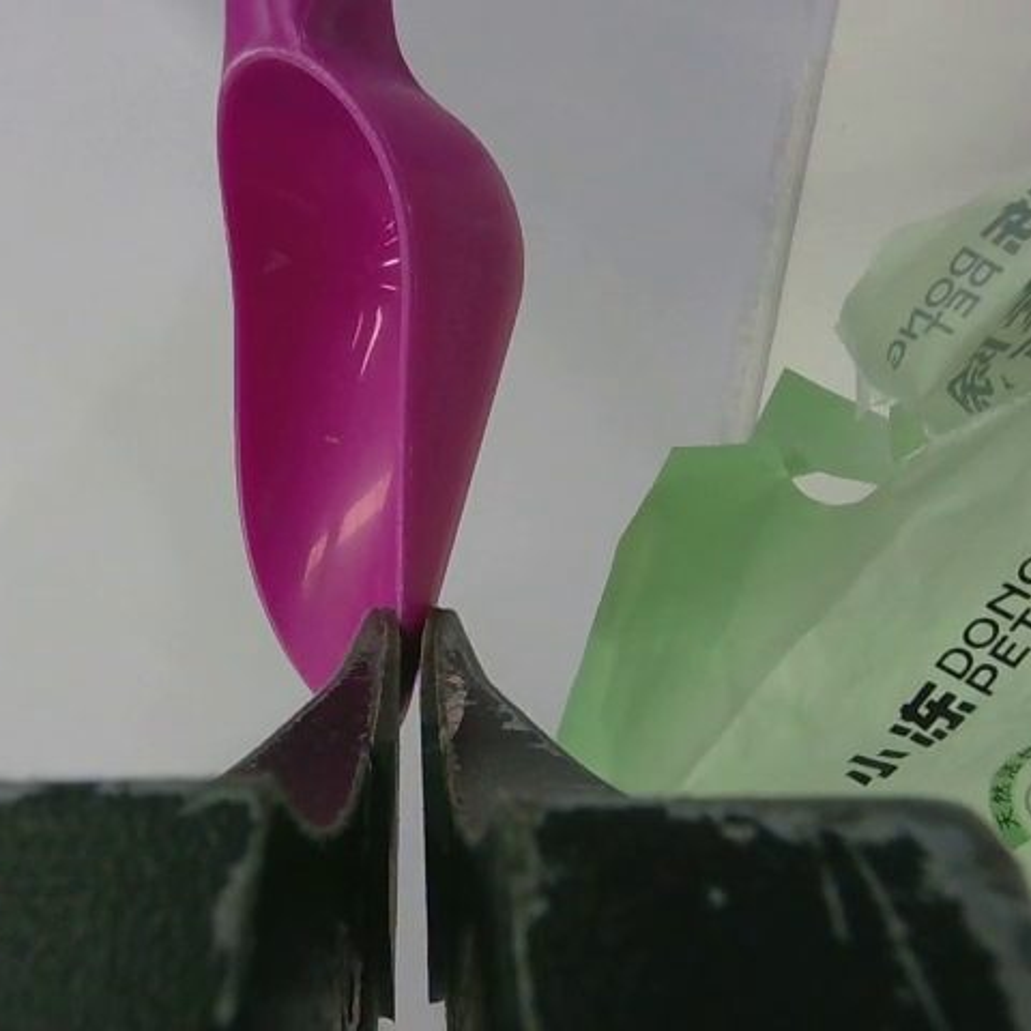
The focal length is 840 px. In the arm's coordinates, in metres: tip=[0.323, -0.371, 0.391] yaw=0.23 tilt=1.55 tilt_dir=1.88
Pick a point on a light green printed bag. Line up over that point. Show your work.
Light green printed bag: pixel (896, 643)
Spot straight below the gripper: (1019, 690)
Offset right in the picture ≈ -0.004 m
Offset up in the picture ≈ 0.010 m
Picture right, in the arm's axes = (cos(yaw), sin(yaw)) = (cos(0.23), sin(0.23)) = (0.974, 0.228)
Picture up, in the arm's axes = (-sin(yaw), cos(yaw)) = (-0.228, 0.974)
Move = offset right * picture right + offset up * picture up = -0.004 * (0.974, 0.228) + 0.010 * (-0.228, 0.974) = (-0.006, 0.009) m
Target = tip + move = (0.323, -0.371) + (-0.006, 0.009) = (0.317, -0.362) m
Length of the move = sqrt((-0.006)^2 + 0.009^2) = 0.011 m
Lined up before moving (within 0.02 m)? 0.011 < 0.02, so yes
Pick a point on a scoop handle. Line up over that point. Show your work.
Scoop handle: pixel (318, 31)
Spot straight below the gripper: (1019, 690)
Offset right in the picture ≈ 0.059 m (as if seen from straight overhead; perspective puts the point's pixel left of the landing spot)
Offset up in the picture ≈ 0.078 m
Picture right, in the arm's axes = (cos(yaw), sin(yaw)) = (cos(0.23), sin(0.23)) = (0.974, 0.228)
Picture up, in the arm's axes = (-sin(yaw), cos(yaw)) = (-0.228, 0.974)
Move = offset right * picture right + offset up * picture up = 0.059 * (0.974, 0.228) + 0.078 * (-0.228, 0.974) = (0.040, 0.089) m
Target = tip + move = (0.323, -0.371) + (0.040, 0.089) = (0.363, -0.282) m
Length of the move = sqrt(0.040^2 + 0.089^2) = 0.098 m
Lined up before moving (within 0.02 m)? 0.098 >= 0.02, so no
